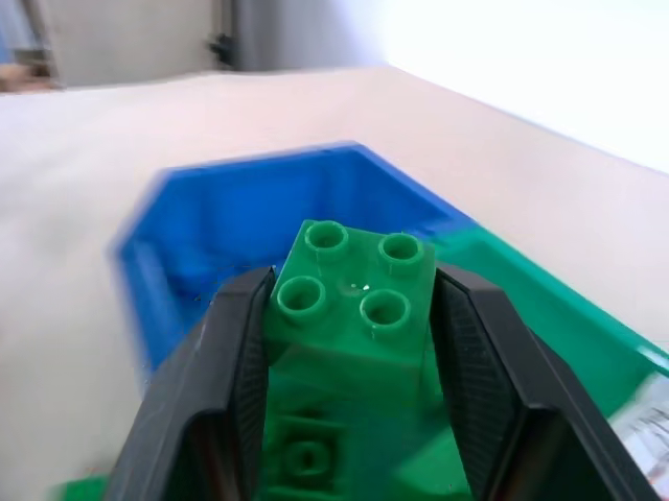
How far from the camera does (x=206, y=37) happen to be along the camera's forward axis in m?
0.948

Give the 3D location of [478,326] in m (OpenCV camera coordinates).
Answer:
(0.025, 0.013, 0.067)

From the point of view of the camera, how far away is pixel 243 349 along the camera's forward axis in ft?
0.209

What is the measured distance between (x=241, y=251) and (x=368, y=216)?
0.308ft

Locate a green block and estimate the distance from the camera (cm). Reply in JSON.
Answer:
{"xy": [355, 304], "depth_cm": 8.2}

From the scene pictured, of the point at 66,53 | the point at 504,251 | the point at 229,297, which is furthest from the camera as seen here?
the point at 66,53

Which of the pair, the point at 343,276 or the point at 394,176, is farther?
the point at 394,176

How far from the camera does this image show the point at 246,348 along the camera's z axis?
0.213ft

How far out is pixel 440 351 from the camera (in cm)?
8.5

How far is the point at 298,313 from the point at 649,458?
0.443ft

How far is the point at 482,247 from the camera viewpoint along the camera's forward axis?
220 millimetres

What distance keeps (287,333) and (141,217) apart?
192 mm

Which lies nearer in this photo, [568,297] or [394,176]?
[568,297]

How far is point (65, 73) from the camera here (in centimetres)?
84.9

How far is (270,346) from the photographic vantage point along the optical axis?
0.260 ft

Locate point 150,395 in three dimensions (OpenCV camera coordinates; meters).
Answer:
(-0.026, 0.022, 0.060)

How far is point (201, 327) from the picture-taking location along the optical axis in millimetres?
69

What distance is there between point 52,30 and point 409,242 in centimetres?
101.7
